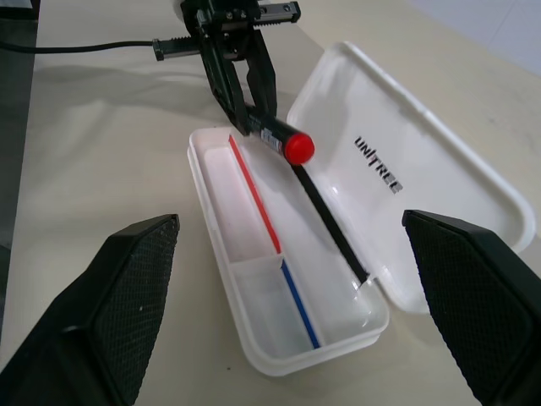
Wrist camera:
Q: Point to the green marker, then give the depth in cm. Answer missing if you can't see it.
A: missing
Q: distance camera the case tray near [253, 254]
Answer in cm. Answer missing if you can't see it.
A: 22.3 cm
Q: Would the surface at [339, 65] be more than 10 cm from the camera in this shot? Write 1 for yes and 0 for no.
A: 1
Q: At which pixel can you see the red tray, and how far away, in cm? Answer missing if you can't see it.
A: missing
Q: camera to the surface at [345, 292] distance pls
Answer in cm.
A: 21.5 cm
